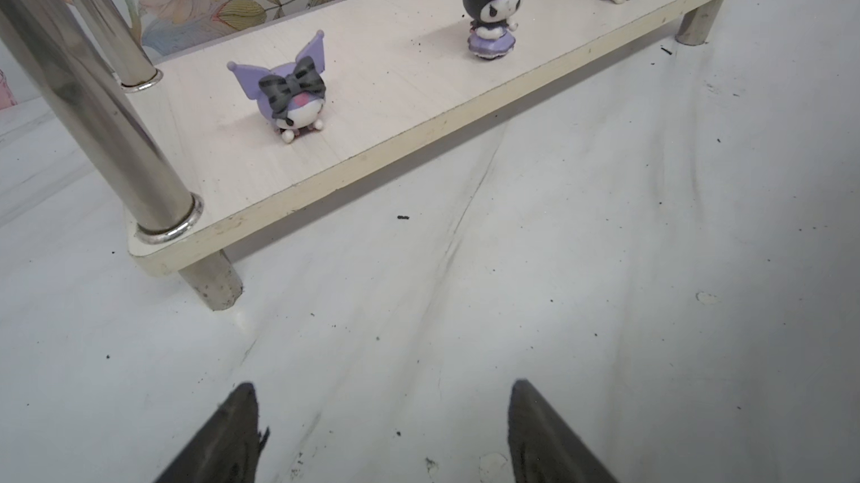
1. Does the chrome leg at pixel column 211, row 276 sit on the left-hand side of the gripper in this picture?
yes
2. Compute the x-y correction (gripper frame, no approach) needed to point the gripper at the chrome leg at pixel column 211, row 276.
left by 0.091 m; down by 0.044 m
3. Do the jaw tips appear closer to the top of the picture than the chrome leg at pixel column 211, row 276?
no
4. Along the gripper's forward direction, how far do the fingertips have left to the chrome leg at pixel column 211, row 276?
about 0.103 m
